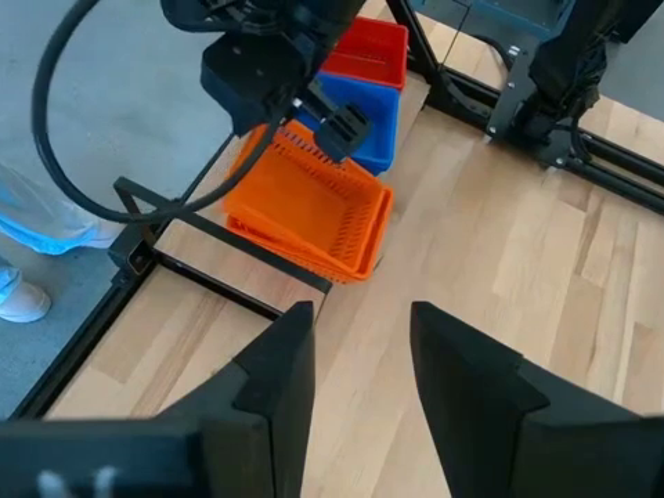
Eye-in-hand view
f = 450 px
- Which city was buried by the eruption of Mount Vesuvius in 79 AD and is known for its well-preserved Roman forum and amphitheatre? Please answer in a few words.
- The city of Pompeii
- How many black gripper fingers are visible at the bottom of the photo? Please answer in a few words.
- Two gripper fingers
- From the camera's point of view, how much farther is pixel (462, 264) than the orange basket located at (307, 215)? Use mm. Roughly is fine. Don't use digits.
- Eighty-two millimetres
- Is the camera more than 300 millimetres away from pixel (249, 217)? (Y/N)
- Y
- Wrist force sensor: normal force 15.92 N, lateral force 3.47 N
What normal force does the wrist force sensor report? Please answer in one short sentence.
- The wrist force sensor reports a normal force of 15.92 N.
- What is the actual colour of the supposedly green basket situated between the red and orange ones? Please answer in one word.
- Blue
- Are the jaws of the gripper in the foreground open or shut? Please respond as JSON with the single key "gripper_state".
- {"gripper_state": "open"}
